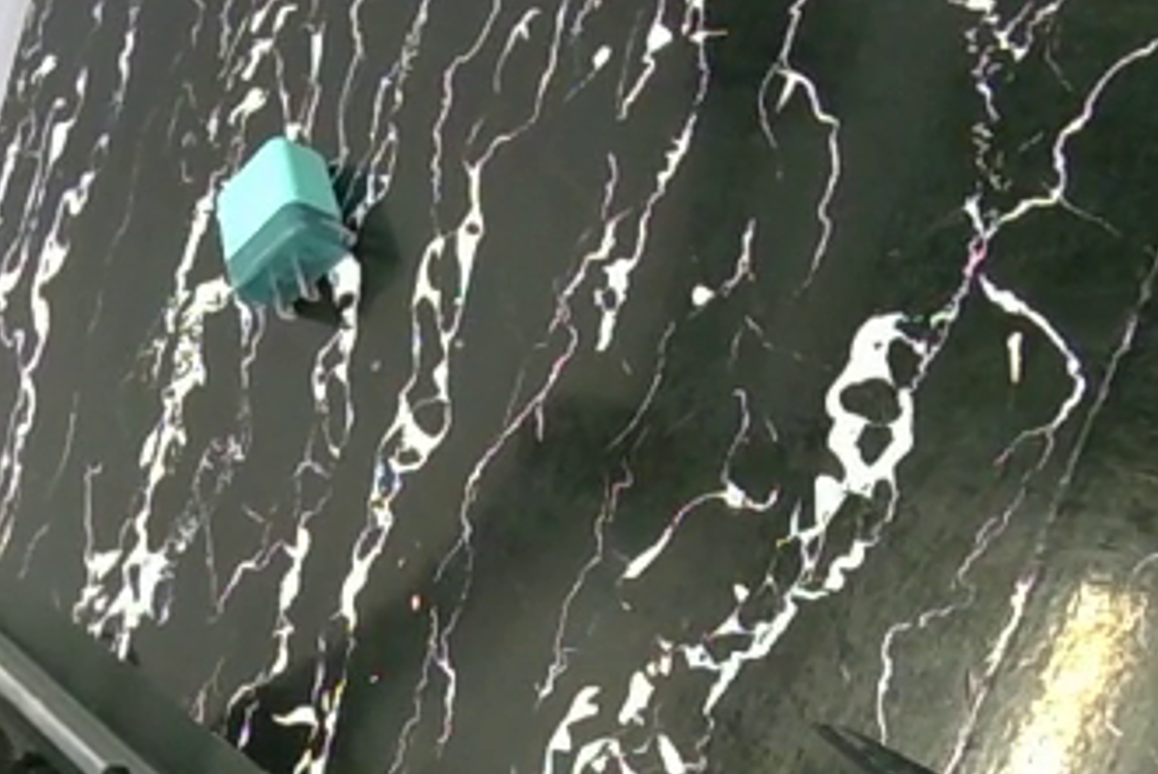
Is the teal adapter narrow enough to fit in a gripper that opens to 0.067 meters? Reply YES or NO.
YES

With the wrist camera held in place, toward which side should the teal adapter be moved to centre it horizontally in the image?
right

